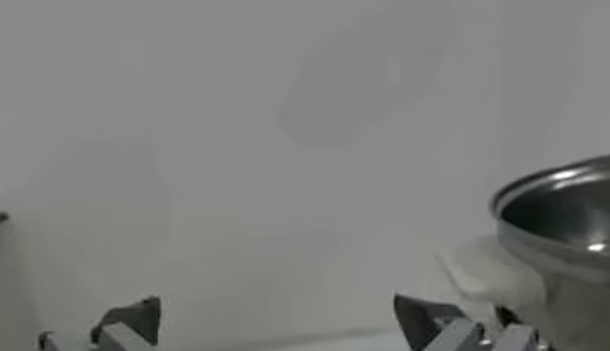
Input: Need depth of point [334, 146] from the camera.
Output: Depth: 69.6 centimeters.
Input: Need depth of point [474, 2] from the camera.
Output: Depth: 67.4 centimeters.
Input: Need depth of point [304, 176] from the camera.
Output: Depth: 70.0 centimeters.
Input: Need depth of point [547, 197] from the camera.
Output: Depth: 47.6 centimeters.
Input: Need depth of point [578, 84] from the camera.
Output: Depth: 69.8 centimeters.
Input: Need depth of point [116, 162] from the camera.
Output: Depth: 68.5 centimeters.
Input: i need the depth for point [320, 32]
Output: Looks like 67.1 centimeters.
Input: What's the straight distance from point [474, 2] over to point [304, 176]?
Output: It comes to 27.5 centimeters.
